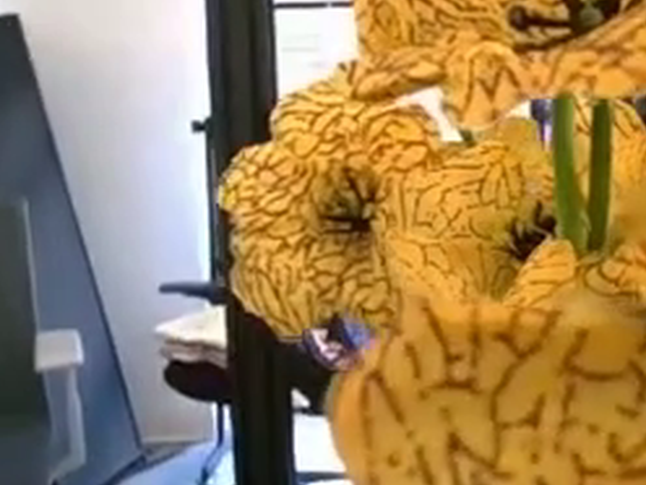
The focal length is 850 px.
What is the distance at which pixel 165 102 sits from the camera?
131.36 inches

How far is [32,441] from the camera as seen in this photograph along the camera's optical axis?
7.335 feet

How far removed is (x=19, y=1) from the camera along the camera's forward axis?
3428 millimetres

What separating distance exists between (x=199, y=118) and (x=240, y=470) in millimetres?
2779

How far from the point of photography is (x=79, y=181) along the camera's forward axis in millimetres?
3413

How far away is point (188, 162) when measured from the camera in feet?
10.898

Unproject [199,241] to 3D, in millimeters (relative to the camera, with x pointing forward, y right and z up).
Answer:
(3327, -435, 9)

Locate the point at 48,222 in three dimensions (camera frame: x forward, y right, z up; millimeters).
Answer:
(3275, -943, 76)

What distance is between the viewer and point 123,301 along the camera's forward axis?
340.7cm

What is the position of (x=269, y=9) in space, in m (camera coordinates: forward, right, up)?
(0.601, -0.034, 0.162)

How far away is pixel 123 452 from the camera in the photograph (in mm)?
3395

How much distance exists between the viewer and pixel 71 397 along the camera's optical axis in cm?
228.4

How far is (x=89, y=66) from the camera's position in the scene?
3.393m
